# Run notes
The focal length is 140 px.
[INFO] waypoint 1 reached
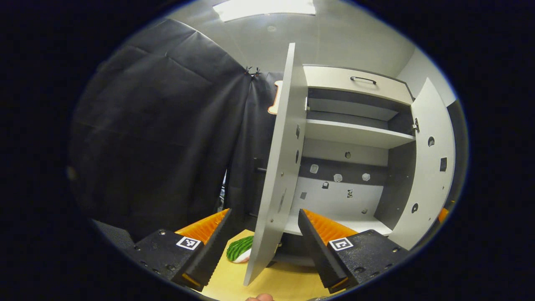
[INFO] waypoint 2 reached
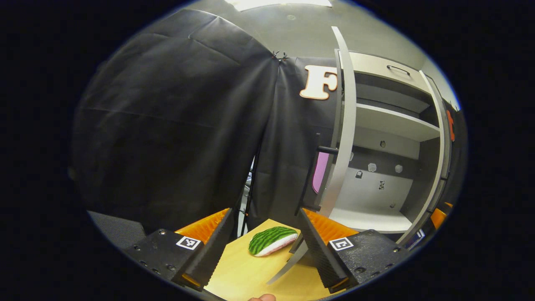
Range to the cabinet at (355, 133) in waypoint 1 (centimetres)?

43.9 cm

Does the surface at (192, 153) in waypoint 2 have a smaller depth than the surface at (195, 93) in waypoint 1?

yes

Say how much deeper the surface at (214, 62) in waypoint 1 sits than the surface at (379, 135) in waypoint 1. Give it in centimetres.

16.4 cm

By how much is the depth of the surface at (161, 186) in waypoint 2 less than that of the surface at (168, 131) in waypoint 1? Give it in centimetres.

7.6 cm

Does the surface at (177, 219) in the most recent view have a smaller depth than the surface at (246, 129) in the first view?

yes

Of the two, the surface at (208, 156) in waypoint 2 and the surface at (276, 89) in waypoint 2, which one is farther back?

the surface at (276, 89) in waypoint 2

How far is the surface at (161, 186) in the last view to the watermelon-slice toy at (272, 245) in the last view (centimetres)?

49.3 cm

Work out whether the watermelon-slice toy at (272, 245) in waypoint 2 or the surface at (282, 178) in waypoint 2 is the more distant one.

the surface at (282, 178) in waypoint 2

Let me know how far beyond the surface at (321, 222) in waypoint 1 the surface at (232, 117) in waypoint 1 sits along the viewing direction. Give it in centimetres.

62.8 cm

